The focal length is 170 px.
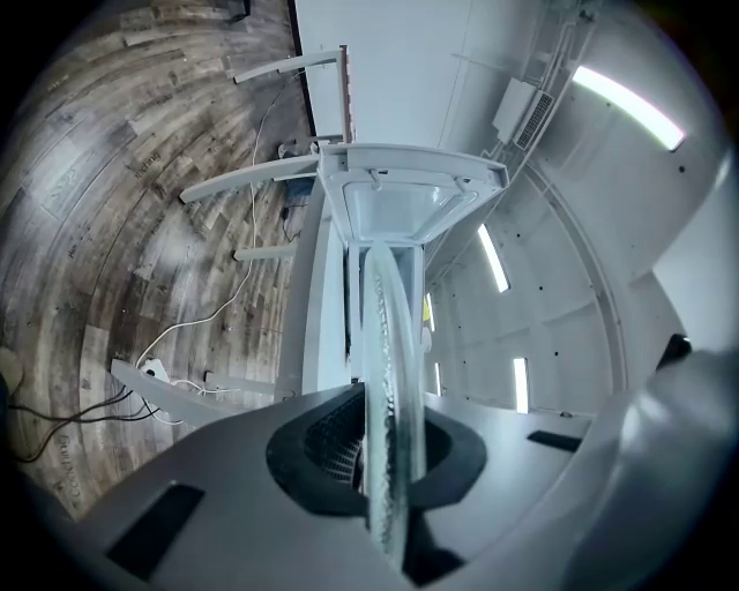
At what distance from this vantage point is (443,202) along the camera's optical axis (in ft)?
0.821

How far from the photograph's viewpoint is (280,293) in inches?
58.63

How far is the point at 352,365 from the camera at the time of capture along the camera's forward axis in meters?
0.523

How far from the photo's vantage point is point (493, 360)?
3117 millimetres

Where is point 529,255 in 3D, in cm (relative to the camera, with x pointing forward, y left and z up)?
(227.0, -267.0, 67.6)

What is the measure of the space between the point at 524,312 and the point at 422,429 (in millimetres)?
3560

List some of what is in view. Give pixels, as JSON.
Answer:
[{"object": "glass", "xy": [387, 345]}]

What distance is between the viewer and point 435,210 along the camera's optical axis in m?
0.285

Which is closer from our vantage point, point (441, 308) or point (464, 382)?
point (464, 382)

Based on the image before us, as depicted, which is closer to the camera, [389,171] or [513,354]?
[389,171]

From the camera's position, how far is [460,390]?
4171mm

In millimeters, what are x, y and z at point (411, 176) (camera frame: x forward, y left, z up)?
(175, -49, 139)

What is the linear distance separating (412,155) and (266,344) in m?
1.478

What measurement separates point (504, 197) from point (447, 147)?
137.2 cm

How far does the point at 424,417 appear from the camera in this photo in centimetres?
6.6

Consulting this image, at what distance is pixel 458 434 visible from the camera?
51mm

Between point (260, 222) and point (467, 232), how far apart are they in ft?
13.252

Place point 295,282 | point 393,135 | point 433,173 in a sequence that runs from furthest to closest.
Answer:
point 393,135 > point 295,282 > point 433,173
